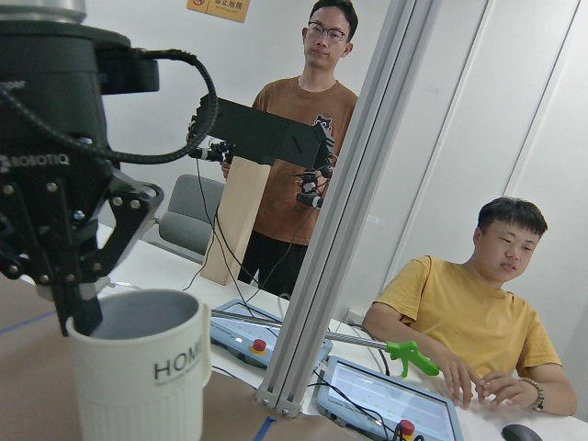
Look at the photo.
Q: If I'm looking through this camera, how far away is pixel (x=468, y=154)? Answer in a sentence.
A: The camera sees pixel (x=468, y=154) at a depth of 2.33 m.
Q: Tell me the distance from the viewpoint to pixel (x=73, y=191). Answer in a sentence.
A: In this image, the depth of pixel (x=73, y=191) is roughly 0.23 m.
Q: Camera-to-pixel (x=244, y=240) range? Answer in a sentence.
A: Relative to the camera, pixel (x=244, y=240) sits at a depth of 1.36 m.
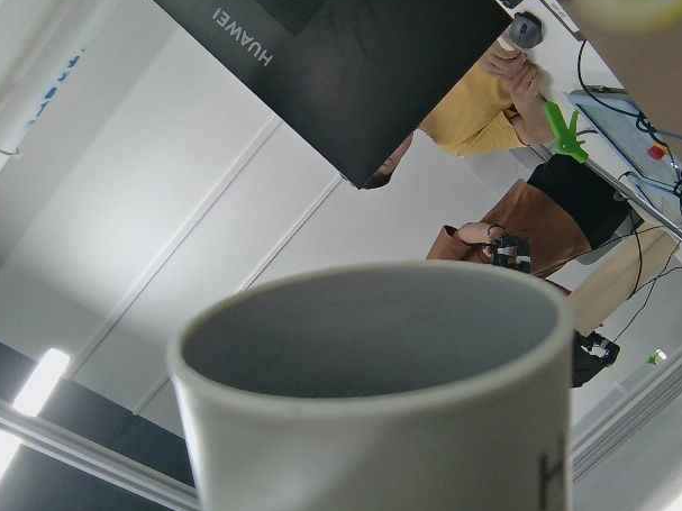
Q: If I'm looking through this camera, how far away is pixel (x=462, y=34)? Answer in a sentence.
A: The camera sees pixel (x=462, y=34) at a depth of 0.71 m.
Q: Tell me the distance from the viewpoint to pixel (x=484, y=234). Answer in a sentence.
A: In this image, the depth of pixel (x=484, y=234) is roughly 1.94 m.
Q: Camera-to-pixel (x=296, y=298) range? Answer in a sentence.
A: Relative to the camera, pixel (x=296, y=298) sits at a depth of 0.15 m.
